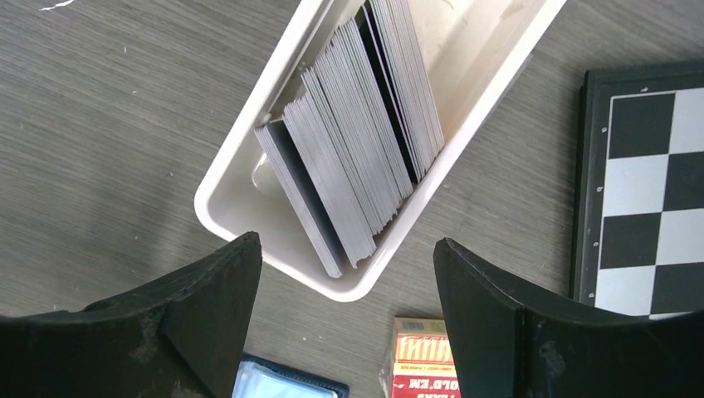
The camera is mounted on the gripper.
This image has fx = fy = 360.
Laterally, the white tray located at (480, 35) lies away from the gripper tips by 7.7 cm to the right.
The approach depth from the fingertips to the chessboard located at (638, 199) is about 5.7 cm.
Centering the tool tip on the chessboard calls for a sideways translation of 17.6 cm to the right.
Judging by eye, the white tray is 21.1 cm from the camera.
